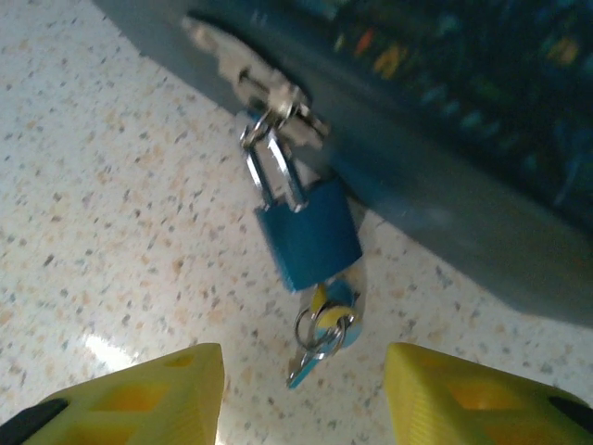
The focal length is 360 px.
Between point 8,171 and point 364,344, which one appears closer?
point 364,344

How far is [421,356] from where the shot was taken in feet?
0.27

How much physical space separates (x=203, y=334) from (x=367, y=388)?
0.172 ft

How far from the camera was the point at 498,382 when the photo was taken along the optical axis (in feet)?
0.23

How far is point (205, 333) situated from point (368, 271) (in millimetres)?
54

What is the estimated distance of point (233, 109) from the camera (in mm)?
113

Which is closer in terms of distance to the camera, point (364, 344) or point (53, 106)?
point (364, 344)

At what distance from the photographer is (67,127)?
0.13m

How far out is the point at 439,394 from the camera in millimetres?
66

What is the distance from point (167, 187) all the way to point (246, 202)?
2.8 cm

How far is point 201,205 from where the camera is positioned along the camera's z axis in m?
0.12

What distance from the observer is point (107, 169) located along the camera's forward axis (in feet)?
0.41

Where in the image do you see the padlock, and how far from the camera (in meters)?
[310, 236], 0.093 meters

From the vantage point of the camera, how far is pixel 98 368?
0.383 ft

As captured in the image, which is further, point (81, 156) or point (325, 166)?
point (81, 156)

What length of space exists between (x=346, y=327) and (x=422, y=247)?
33 millimetres

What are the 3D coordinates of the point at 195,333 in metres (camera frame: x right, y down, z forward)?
(-0.032, 0.034, 0.114)

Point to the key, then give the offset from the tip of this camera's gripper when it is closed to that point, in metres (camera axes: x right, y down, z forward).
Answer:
(320, 336), offset (0.005, -0.002, 0.014)

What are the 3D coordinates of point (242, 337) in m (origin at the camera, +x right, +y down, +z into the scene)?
(-0.017, 0.035, 0.112)
